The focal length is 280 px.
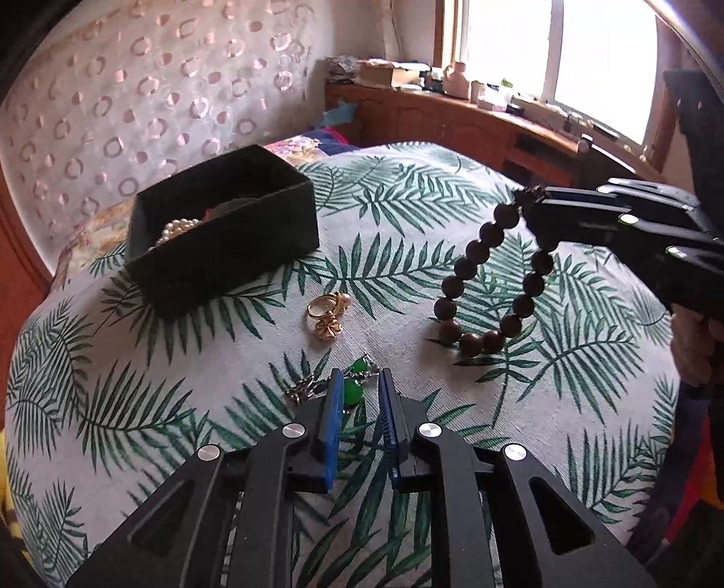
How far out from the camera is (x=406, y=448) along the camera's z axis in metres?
0.072

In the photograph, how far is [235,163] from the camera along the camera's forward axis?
218 millimetres

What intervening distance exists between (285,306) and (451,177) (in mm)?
255

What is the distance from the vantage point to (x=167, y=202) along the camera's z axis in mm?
197

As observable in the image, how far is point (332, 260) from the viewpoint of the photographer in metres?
0.196

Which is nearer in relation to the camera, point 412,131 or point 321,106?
point 412,131

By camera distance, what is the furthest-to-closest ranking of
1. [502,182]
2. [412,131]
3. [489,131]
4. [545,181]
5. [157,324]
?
[412,131] > [489,131] > [545,181] > [502,182] > [157,324]

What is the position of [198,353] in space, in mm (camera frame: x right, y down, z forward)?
(-98, 27, 145)

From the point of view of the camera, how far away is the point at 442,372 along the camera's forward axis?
143 mm

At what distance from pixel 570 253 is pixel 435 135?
1.356 m

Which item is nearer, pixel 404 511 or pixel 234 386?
pixel 404 511

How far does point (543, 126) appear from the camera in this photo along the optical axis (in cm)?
96.8

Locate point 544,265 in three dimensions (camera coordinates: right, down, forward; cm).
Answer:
(9.1, -2.1, 11.6)

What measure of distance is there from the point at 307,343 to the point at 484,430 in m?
0.106

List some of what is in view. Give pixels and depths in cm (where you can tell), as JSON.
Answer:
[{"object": "pearl string", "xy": [179, 226]}, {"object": "black box", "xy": [226, 226], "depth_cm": 14.3}, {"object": "dark wooden bead bracelet", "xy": [491, 281]}, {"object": "green-stone silver necklace", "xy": [353, 389]}]

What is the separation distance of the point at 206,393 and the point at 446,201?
263 millimetres

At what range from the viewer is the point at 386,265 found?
0.634 feet

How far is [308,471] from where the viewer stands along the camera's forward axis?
64 mm
